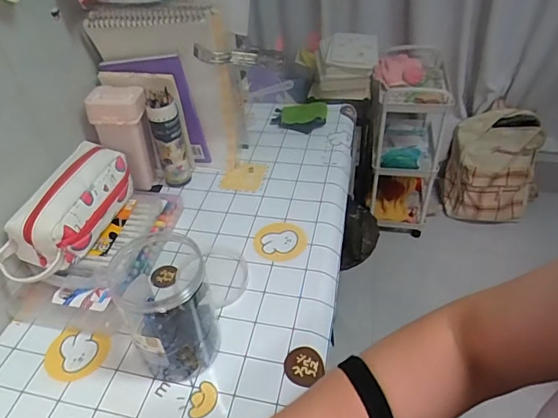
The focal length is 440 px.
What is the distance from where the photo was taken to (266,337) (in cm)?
55.7

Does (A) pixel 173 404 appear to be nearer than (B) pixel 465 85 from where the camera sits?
Yes

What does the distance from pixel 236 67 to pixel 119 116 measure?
0.670 ft

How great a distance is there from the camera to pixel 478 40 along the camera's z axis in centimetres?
195.2

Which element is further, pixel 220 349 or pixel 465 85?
pixel 465 85

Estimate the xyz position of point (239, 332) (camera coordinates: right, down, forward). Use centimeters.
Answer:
(-5.0, 15.7, 56.0)

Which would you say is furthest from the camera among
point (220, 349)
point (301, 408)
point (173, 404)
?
point (220, 349)

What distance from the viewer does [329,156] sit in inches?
34.04

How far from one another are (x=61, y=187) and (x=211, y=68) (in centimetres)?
30.5

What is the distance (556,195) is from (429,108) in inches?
32.38

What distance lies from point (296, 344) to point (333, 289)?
0.104m

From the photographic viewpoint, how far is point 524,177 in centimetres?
176.1

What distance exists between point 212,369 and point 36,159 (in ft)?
1.227

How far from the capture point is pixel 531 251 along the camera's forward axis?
1.724 m

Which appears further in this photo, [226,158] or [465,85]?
[465,85]

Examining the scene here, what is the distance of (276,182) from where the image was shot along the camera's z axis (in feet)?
2.643

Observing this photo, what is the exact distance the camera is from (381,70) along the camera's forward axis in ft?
5.190

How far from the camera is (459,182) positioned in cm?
179.5

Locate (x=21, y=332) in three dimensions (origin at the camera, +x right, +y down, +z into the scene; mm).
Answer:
(-343, 164, 574)

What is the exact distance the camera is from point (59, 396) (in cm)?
50.4

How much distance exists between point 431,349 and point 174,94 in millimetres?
557

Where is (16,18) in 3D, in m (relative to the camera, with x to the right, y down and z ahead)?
(-0.333, -0.242, 0.545)

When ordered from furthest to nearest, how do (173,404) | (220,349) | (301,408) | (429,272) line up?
(429,272), (220,349), (173,404), (301,408)
